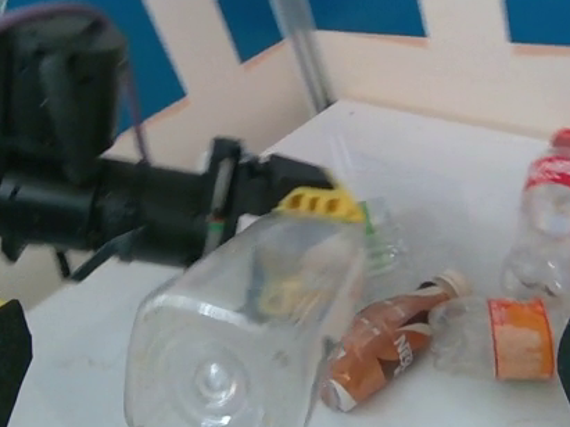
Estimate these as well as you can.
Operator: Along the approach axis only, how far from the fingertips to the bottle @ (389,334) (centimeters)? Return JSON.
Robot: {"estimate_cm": 25.3}
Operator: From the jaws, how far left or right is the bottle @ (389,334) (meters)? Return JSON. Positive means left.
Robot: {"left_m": -0.080}
